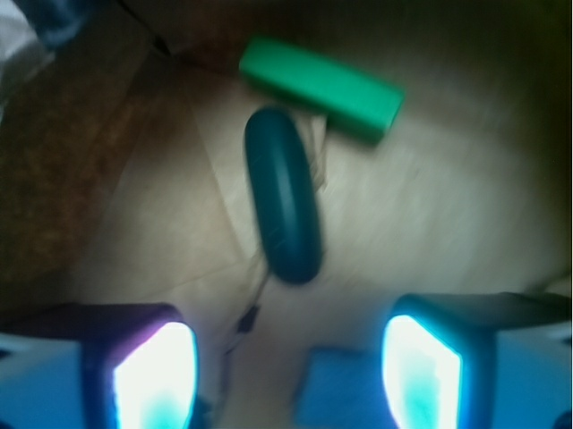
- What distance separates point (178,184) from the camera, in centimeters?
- The camera is 13.6 cm from point (178,184).
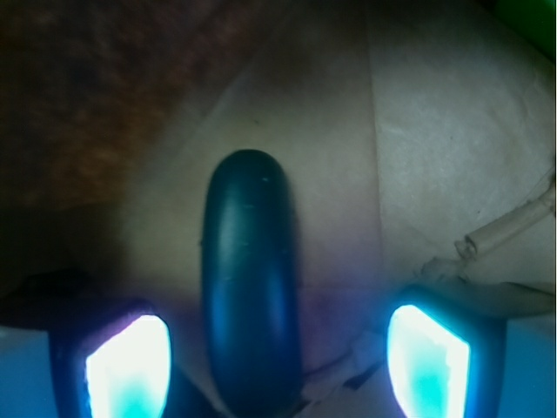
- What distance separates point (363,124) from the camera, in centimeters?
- The camera is 8.1 cm from point (363,124).
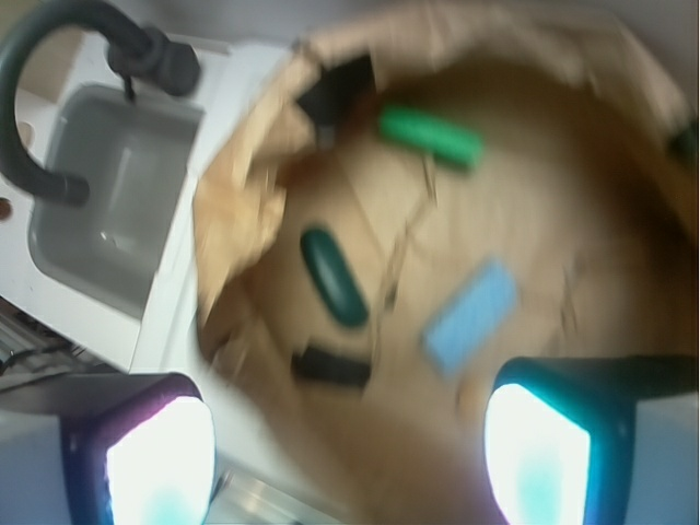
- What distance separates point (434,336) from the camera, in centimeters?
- The camera is 23.0 cm from point (434,336).
